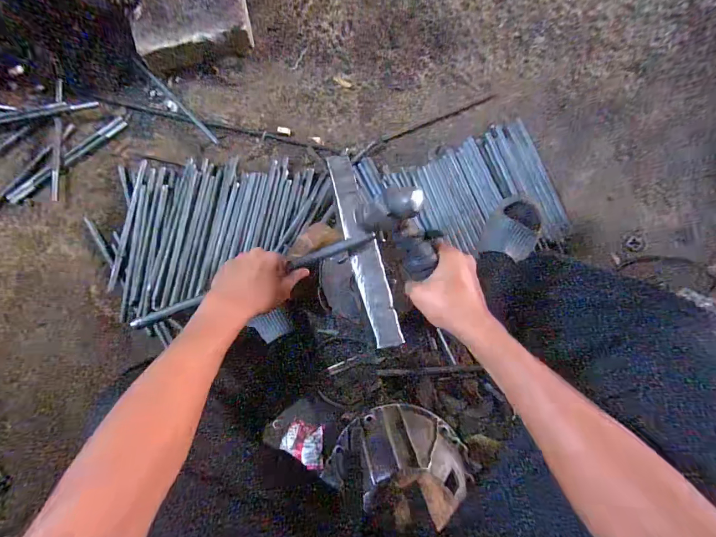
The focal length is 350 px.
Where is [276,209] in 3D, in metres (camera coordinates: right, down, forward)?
(-0.201, -0.145, 0.857)

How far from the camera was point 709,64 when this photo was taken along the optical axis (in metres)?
1.050

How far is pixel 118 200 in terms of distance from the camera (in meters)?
0.880

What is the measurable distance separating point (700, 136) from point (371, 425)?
4.121ft

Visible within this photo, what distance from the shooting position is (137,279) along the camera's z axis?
2.740 feet

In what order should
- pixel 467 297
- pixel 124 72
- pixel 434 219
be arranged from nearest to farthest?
pixel 467 297 < pixel 434 219 < pixel 124 72

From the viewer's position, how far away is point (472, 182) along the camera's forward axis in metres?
0.870

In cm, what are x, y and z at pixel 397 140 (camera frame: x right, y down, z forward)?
(10.4, -34.1, 91.9)

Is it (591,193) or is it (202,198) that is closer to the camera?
(202,198)

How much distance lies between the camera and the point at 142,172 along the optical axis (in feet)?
2.919

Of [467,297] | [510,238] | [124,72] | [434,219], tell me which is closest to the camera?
[467,297]

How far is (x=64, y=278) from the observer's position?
2.815 ft

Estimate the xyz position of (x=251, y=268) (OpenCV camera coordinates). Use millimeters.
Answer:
(-132, 0, 429)

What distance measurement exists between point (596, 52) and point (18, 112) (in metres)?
1.583

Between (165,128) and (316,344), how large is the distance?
69.6cm

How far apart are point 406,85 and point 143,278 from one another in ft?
2.776

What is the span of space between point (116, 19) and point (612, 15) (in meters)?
1.372

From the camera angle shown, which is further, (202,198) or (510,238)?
(202,198)

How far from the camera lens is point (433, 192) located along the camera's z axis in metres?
0.842

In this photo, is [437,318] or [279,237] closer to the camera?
[437,318]

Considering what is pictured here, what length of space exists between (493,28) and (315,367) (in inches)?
42.00

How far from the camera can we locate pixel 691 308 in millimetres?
878

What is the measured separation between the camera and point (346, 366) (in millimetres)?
846
